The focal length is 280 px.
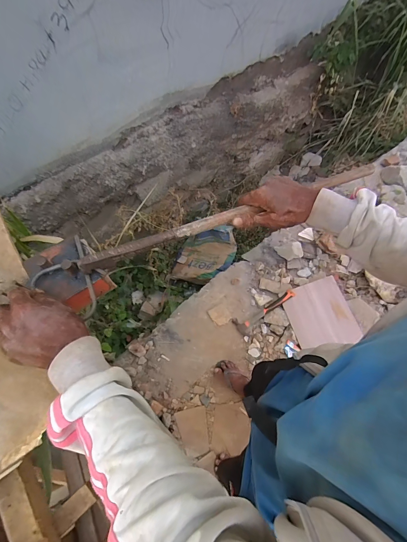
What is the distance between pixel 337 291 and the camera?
54.73 inches

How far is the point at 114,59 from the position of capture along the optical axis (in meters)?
1.070

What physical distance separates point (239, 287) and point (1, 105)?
1231 mm

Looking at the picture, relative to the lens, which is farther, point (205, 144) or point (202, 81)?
point (205, 144)

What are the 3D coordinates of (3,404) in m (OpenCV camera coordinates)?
(-0.259, 0.173, 0.365)

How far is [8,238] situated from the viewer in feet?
1.506

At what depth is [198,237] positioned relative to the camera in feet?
6.545

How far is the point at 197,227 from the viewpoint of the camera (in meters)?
0.447

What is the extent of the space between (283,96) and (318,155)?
0.755 m

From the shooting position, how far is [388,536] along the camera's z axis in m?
0.133

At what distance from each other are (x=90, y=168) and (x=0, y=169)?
1.159 feet

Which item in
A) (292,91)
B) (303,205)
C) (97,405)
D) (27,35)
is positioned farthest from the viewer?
(292,91)

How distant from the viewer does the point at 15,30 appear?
825 millimetres

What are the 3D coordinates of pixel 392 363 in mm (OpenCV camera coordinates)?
(143, 71, 214)

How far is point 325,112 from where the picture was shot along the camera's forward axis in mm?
2280

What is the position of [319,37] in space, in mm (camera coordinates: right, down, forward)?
(747, -1506, 1816)

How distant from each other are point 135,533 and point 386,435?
0.215 metres

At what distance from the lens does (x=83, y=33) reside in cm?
93.5

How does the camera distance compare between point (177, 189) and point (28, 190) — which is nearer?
point (28, 190)

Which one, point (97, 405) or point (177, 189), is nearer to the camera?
point (97, 405)

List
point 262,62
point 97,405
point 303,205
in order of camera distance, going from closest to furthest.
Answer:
1. point 97,405
2. point 303,205
3. point 262,62

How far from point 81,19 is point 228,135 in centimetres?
102.1

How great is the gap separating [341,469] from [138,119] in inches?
58.68
